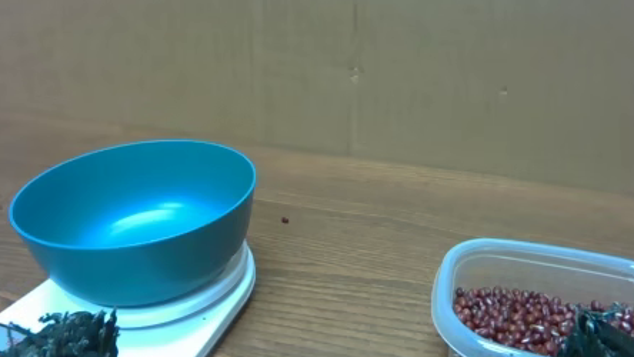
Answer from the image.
* **the blue bowl seen at 129,217 sideways distance from gripper:** 18.6 cm left
* **the blue bowl seen at 129,217 depth (from camera):** 39.8 cm
* **distance from fingertips to the white scale seen at 170,333:** 25.8 cm
